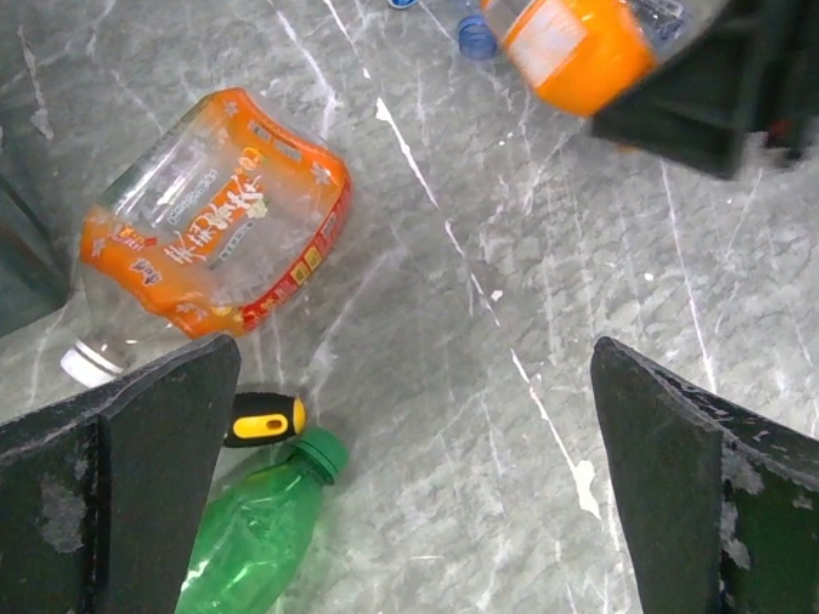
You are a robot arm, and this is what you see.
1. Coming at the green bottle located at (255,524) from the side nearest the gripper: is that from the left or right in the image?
Right.
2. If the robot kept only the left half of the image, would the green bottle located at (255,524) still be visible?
Yes.
